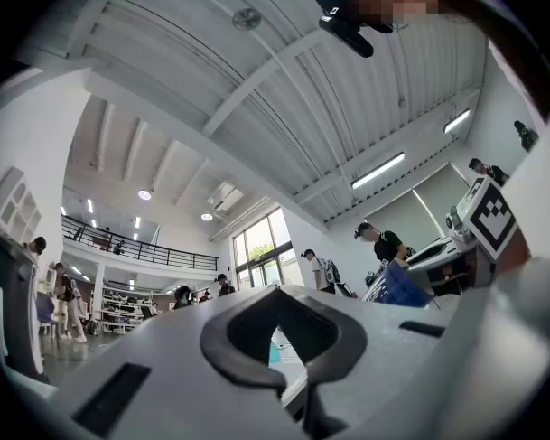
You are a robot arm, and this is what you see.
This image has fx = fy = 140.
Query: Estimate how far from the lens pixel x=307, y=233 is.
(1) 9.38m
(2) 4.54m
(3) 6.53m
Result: 2
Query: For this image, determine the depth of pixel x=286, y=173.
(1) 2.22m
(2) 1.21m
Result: 1
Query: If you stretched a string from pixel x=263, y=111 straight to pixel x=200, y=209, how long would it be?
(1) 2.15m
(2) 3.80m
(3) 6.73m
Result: 3
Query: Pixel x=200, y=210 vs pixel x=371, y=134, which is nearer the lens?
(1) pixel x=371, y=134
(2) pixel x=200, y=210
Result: 1
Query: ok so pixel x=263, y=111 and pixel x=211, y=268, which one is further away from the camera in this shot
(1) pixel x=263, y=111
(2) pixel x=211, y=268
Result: 2
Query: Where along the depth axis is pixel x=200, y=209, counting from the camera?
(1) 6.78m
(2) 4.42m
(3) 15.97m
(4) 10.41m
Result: 1
